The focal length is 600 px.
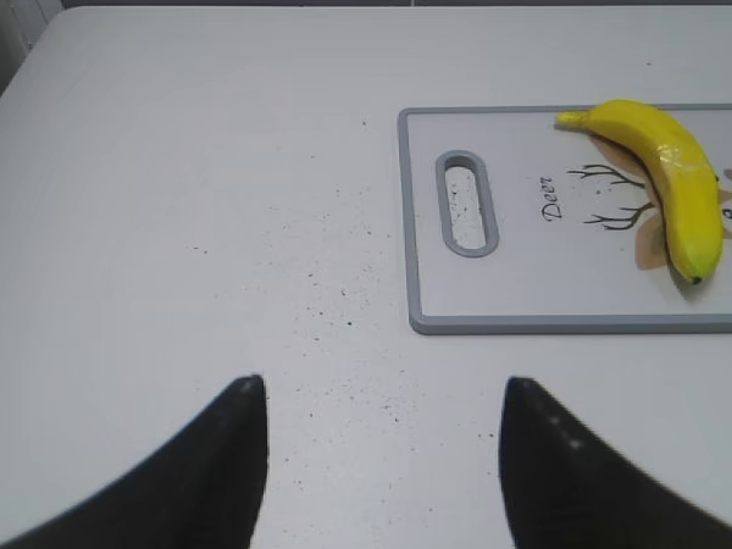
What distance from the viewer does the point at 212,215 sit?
17.98 inches

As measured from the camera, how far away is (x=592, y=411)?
14.00 inches

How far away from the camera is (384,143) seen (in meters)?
0.504

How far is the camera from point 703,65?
0.562 metres

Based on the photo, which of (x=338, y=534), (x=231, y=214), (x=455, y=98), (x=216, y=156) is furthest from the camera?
(x=455, y=98)

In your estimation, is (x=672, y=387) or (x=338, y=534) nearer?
(x=338, y=534)

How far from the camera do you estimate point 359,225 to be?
1.470ft

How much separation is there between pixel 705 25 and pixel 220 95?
489 mm

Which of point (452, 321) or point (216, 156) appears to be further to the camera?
point (216, 156)

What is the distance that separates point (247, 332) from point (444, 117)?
259 millimetres

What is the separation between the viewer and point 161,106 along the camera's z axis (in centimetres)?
53.7

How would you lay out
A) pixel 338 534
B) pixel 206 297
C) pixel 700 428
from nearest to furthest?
pixel 338 534
pixel 700 428
pixel 206 297

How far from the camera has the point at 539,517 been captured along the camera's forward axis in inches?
3.79

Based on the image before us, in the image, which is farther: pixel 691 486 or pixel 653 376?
pixel 653 376

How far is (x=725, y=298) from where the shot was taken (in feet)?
1.301

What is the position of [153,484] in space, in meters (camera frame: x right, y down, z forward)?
(-0.028, 0.028, 0.080)

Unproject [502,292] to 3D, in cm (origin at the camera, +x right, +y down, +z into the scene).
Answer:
(9.2, 1.2, 40.4)

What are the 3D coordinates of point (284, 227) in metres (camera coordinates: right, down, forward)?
(-0.061, -0.035, 0.448)

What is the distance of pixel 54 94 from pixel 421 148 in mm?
340

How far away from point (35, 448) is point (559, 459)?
1.138ft

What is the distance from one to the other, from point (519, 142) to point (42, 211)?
38.0 cm

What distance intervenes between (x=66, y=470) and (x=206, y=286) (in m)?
0.138

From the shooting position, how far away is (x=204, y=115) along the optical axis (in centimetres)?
52.9
